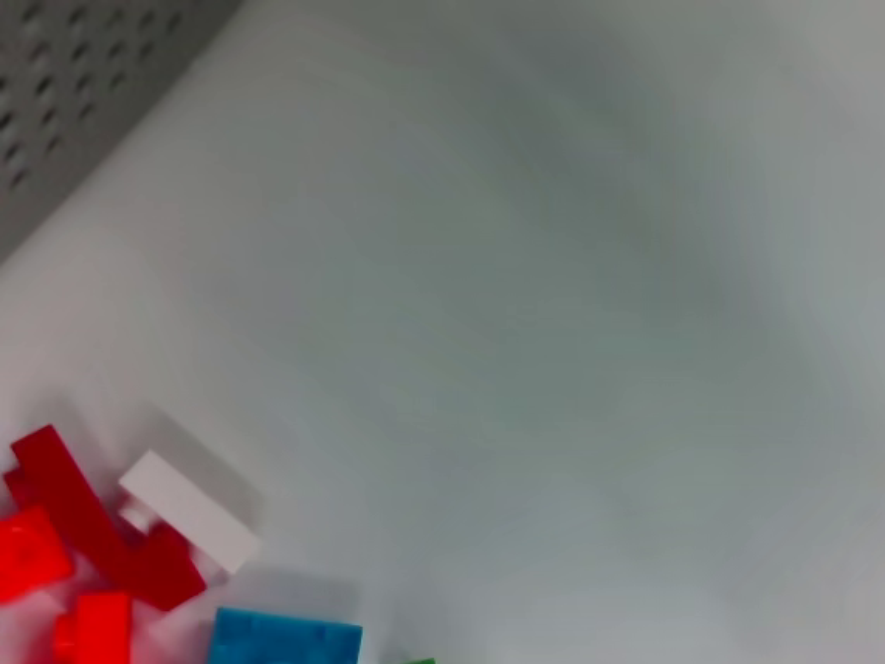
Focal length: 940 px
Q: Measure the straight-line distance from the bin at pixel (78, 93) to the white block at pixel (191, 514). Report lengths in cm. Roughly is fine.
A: Taking depth into account, the bin at pixel (78, 93) and the white block at pixel (191, 514) are 9 centimetres apart.
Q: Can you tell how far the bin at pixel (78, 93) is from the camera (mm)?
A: The bin at pixel (78, 93) appears at a camera distance of 188 millimetres.
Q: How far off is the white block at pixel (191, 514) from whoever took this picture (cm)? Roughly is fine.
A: The white block at pixel (191, 514) is at a depth of 20 centimetres.
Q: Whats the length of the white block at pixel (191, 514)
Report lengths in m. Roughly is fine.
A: Taking its longest dimension, the white block at pixel (191, 514) measures about 0.03 metres.
